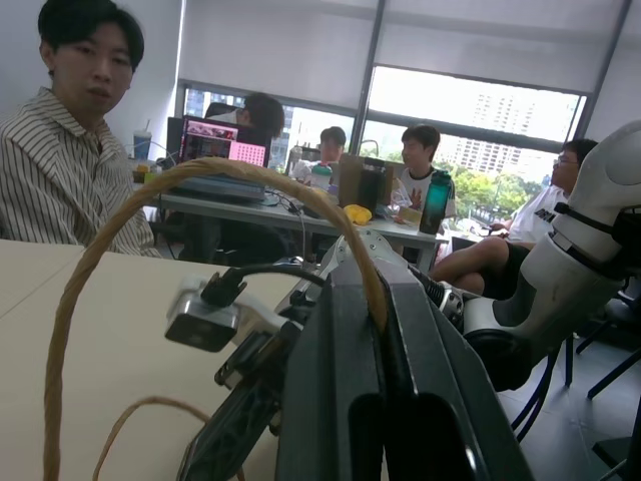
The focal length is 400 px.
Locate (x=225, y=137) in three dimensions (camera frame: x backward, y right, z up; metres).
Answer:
(-1.252, -0.286, 0.342)

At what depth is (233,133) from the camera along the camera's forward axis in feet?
4.118

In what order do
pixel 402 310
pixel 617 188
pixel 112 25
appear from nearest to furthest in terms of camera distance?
pixel 402 310, pixel 617 188, pixel 112 25

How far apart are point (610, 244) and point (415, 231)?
0.944m

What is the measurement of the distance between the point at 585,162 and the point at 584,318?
4.89 inches

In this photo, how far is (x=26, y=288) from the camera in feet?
1.693

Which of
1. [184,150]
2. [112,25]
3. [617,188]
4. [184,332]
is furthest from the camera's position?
[184,150]

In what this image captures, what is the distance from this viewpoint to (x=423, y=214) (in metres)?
1.231

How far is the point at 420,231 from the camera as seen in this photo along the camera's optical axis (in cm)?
123.6

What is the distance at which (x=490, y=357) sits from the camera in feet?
1.093

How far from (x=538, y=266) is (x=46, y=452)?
33.5 centimetres

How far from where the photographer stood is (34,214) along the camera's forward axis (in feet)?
2.501

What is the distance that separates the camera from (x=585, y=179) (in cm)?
30.0

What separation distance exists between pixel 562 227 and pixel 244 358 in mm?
269

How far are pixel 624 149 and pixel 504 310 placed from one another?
0.155 m

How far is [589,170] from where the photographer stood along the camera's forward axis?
29.8 centimetres

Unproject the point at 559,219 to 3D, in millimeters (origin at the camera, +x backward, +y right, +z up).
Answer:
(-319, 198, 21)

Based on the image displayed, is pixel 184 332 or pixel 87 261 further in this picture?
pixel 184 332

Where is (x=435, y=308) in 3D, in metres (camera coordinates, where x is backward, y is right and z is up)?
(-0.071, 0.021, -0.011)

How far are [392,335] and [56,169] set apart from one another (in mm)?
896

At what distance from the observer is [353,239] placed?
0.074 meters

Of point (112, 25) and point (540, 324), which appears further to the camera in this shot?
point (112, 25)

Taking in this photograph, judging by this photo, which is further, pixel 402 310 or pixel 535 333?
pixel 535 333
